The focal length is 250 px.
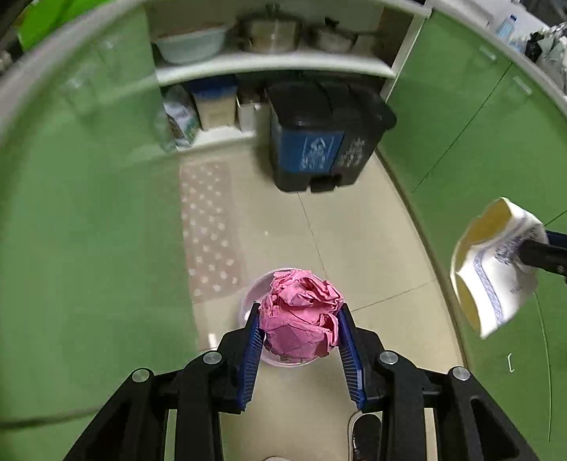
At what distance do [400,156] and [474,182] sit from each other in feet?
1.37

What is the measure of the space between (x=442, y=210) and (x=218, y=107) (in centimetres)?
96.7

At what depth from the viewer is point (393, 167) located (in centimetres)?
104.5

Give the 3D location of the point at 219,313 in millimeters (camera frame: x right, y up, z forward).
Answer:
(-210, -264, 742)

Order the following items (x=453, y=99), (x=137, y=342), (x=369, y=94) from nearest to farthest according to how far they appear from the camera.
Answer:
(x=137, y=342) < (x=453, y=99) < (x=369, y=94)

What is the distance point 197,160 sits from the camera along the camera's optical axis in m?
1.02

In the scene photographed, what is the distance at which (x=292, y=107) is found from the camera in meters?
0.67

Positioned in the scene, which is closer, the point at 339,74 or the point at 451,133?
the point at 451,133

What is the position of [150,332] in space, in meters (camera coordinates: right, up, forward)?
(-0.229, -0.166, 0.342)

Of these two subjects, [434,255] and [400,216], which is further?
[400,216]

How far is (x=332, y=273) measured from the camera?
83.8 centimetres

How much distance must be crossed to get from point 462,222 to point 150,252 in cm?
94.0

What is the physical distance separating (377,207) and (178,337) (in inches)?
35.06

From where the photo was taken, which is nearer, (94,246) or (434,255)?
(94,246)

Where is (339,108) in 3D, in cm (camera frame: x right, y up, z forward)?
(16.8, 38.5, 68.2)

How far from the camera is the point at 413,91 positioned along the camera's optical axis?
30.11 inches

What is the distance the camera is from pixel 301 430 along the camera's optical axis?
22.79 inches

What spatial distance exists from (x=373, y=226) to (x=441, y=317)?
0.47 meters

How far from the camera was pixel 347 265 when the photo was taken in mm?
855

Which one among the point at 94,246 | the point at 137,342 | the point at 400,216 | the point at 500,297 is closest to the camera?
the point at 500,297

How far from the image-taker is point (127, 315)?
0.28m

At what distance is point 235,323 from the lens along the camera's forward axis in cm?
73.2

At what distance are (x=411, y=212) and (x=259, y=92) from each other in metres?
0.83
